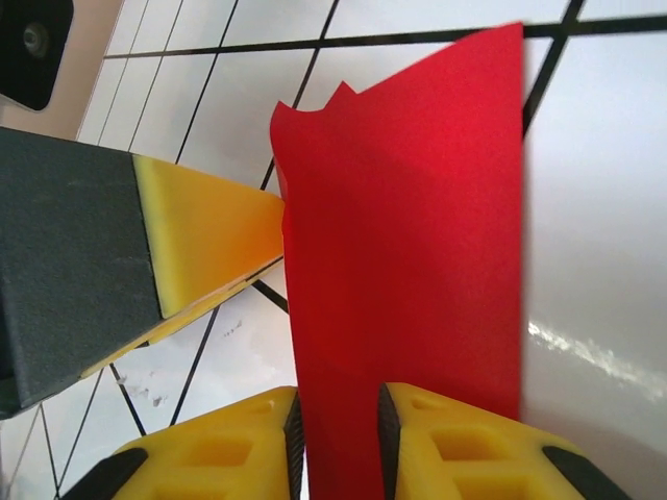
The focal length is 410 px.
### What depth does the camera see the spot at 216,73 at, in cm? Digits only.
23.5

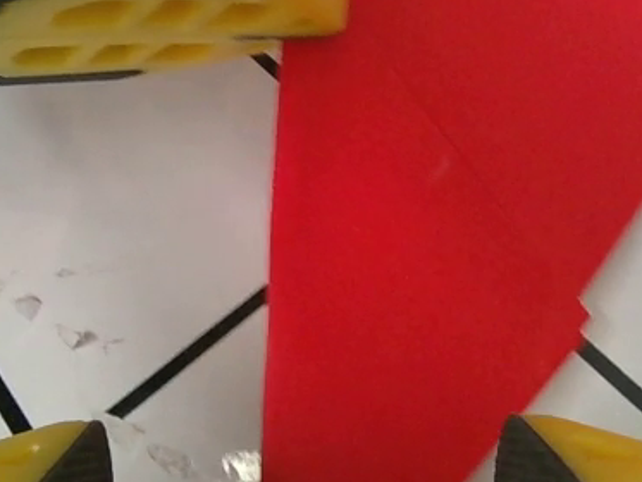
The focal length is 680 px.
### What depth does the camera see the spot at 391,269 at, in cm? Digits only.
14.5

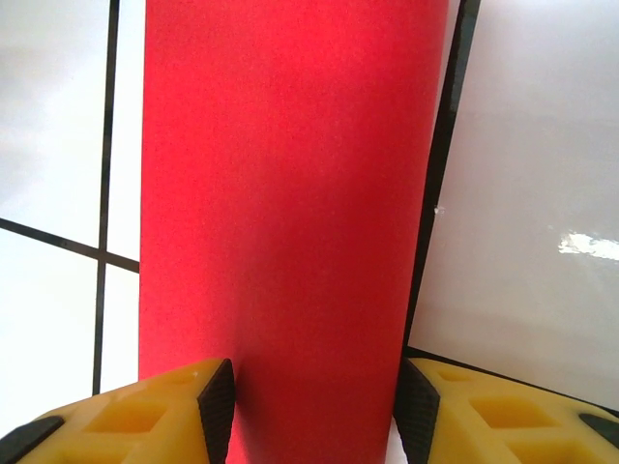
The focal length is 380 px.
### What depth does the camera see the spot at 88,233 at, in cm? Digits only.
12.8

